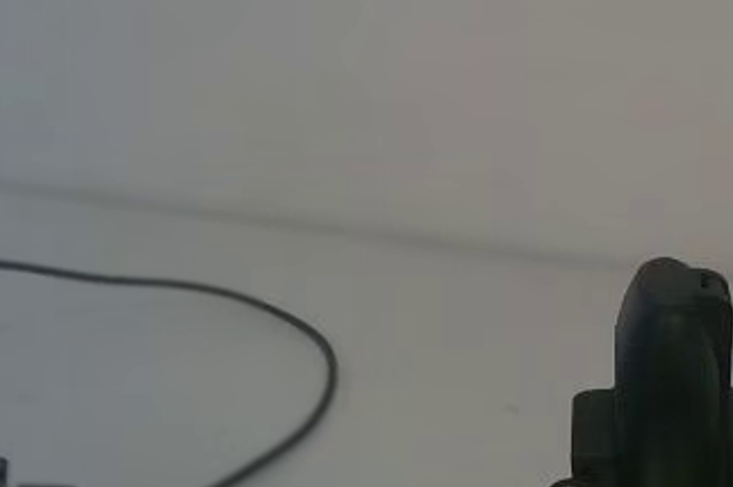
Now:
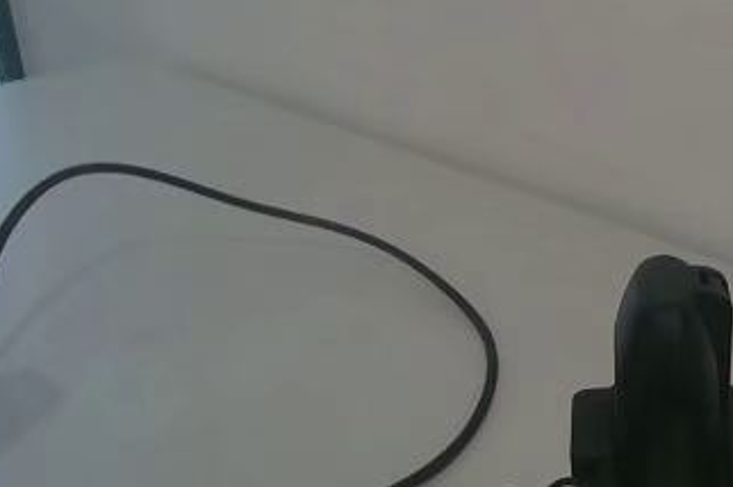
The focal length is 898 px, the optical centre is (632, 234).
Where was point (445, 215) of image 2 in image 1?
[265, 259]
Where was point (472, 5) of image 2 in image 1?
[255, 79]
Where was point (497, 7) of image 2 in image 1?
[279, 78]
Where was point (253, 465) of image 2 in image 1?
[153, 469]
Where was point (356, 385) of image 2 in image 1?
[223, 398]
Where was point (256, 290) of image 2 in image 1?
[112, 345]
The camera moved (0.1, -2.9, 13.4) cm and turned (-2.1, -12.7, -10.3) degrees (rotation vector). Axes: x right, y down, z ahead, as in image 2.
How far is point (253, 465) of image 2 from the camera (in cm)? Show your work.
Match in image 1: (153, 469)
Lens distortion: small
Without the rotation = (153, 469) rotated by (2.1, 12.7, 10.3) degrees = (359, 351)
Shift in y = 351 - 465 = -114 px
Pixels from centre = 351 - 234 = 117 px
Depth = (focal length * move down - pixels from centre * move ahead) / shift = (898 * (-2.9) - 117 * 13.4) / (-114) = (-2604.2 - 1567.8) / (-114) = -4172 / (-114) = 36.6 cm
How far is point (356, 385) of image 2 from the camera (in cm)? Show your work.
Match in image 1: (223, 398)
Lens distortion: small
Without the rotation = (223, 398) rotated by (2.1, 12.7, 10.3) degrees = (427, 301)
Shift in y = 301 - 385 = -84 px
Pixels from centre = 301 - 234 = 67 px
Depth = (focal length * move down - pixels from centre * move ahead) / shift = (898 * (-2.9) - 67 * 13.4) / (-84) = (-2604.2 - 897.8) / (-84) = -3502 / (-84) = 41.7 cm
